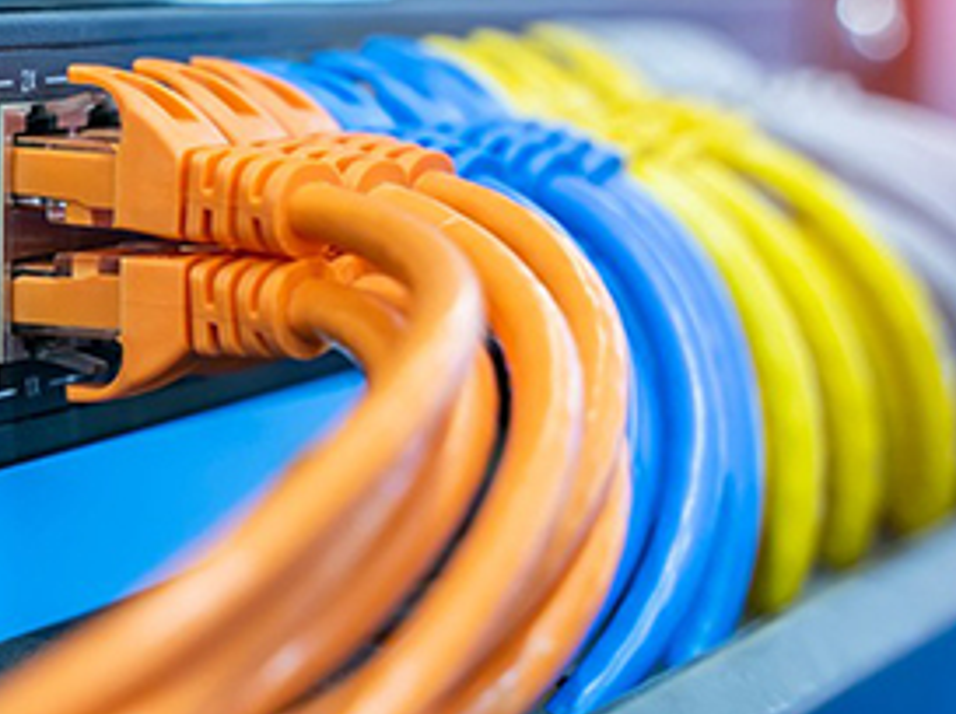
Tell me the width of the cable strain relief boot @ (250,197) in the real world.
1.1 cm
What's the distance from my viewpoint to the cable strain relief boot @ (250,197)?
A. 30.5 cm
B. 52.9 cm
A
